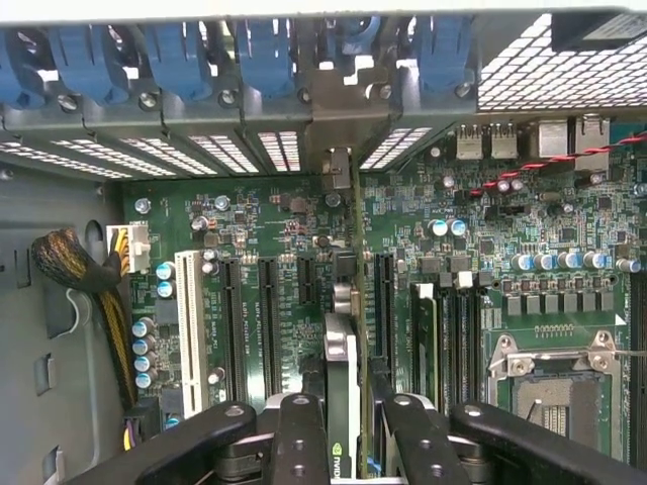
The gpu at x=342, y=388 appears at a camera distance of 14 centimetres.
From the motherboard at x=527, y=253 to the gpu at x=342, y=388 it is 14 centimetres.
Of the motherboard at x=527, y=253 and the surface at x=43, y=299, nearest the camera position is the surface at x=43, y=299.
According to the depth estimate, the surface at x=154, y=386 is 21 centimetres from the camera.
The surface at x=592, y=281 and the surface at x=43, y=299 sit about 27 centimetres from each other.
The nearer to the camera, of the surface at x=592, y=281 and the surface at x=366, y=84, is the surface at x=366, y=84.
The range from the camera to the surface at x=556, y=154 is 19 centimetres.
